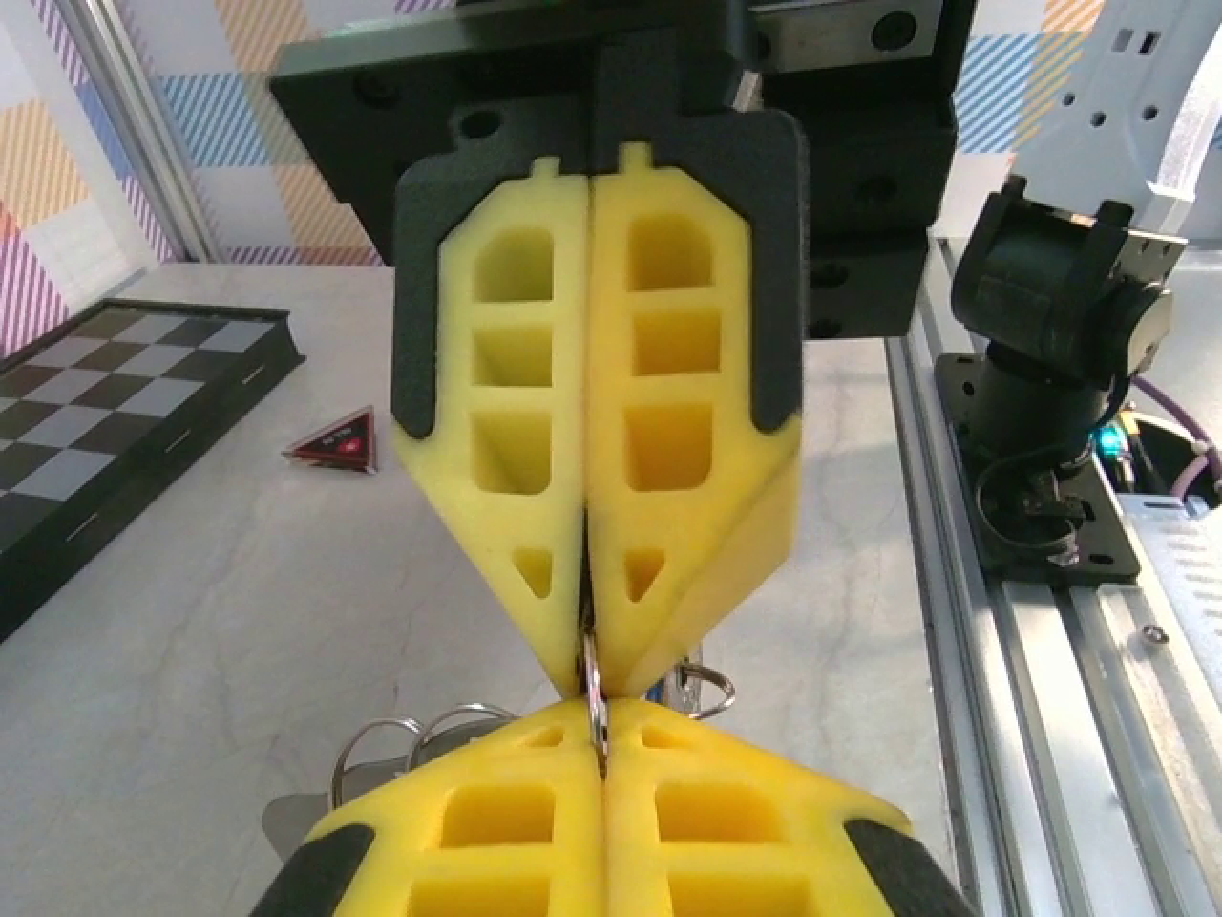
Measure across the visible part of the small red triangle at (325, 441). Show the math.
True size ≈ 5.4 cm
Opposite edges: (292, 443), (374, 440)
Apparent size = sqrt((374 - 292)^2 + (443 - 440)^2) = 82 px
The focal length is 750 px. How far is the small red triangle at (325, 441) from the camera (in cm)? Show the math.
Distance = focal length * true size / apparent size = 750 * 5.4 / 82 = 49.4 cm
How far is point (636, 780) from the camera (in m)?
0.071
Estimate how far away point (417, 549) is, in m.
0.414
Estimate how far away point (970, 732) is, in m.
0.307
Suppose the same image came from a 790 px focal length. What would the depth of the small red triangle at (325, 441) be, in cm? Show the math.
Distance = focal length * true size / apparent size = 790 * 5.4 / 82 = 52.0 cm
